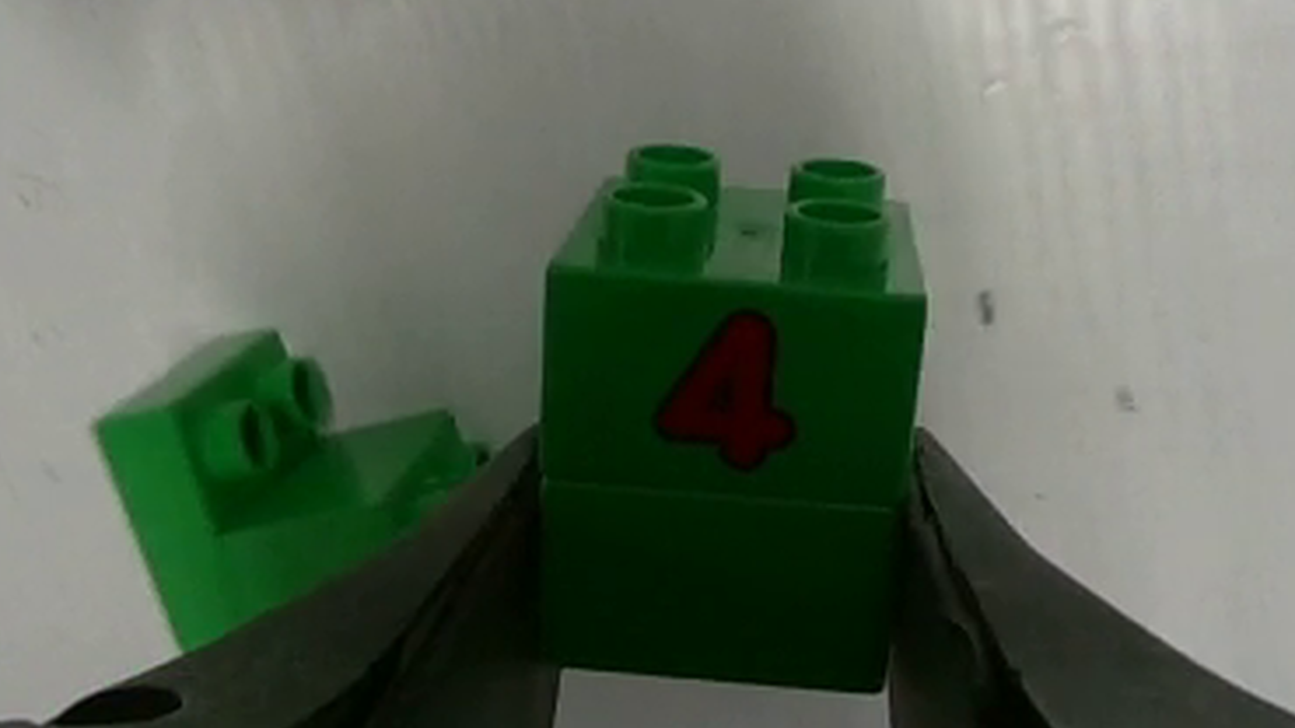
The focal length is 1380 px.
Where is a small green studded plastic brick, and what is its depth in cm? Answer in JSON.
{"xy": [733, 330], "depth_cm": 11.3}
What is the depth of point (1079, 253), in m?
0.172
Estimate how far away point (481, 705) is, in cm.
9.8
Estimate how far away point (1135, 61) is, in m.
0.166
